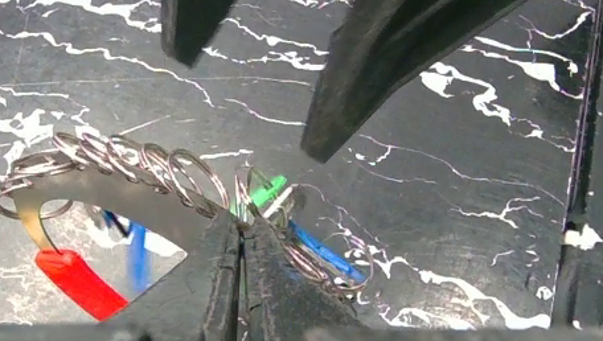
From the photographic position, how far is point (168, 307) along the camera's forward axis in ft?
0.27

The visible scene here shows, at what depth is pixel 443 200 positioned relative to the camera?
29.2 cm

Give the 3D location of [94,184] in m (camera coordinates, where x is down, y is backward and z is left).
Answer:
(0.004, -0.155, 0.058)

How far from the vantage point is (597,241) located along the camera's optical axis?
290mm

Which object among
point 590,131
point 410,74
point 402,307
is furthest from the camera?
point 590,131

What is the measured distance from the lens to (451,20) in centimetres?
14.6

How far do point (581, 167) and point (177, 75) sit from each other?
0.729ft

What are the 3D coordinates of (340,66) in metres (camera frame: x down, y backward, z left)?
(-0.023, -0.130, -0.008)

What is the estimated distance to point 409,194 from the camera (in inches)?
11.47

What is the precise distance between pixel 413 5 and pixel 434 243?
0.17 meters

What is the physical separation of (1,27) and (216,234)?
288 mm

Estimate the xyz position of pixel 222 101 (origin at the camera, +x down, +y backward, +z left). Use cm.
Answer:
(-3.9, -31.5, 4.4)

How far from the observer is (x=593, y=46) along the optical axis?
355 millimetres

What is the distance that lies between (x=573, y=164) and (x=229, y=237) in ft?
0.79

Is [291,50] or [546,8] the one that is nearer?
[291,50]

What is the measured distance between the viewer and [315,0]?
360 millimetres

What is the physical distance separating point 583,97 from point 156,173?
271 mm

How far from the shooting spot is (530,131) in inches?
12.47

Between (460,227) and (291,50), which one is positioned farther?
(291,50)

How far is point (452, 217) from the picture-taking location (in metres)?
0.29

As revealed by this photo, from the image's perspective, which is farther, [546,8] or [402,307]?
[546,8]

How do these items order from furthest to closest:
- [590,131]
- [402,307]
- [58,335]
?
[590,131]
[402,307]
[58,335]

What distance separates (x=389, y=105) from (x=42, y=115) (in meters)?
0.19
